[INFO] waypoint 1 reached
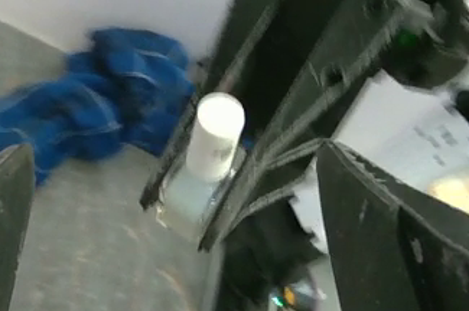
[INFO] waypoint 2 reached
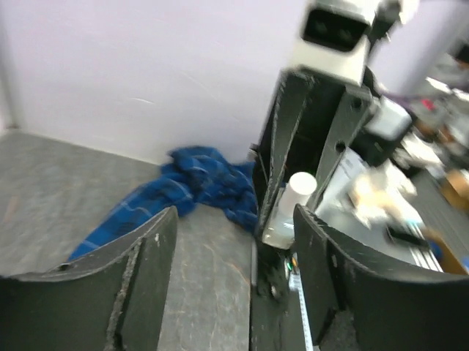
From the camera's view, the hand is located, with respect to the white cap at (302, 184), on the left.
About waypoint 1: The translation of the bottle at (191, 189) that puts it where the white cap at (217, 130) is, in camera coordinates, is 0.3 in to the right, 0.9 in up and 0.9 in back.
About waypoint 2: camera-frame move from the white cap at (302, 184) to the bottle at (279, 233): 0.4 in to the left, 1.3 in down and 1.1 in forward
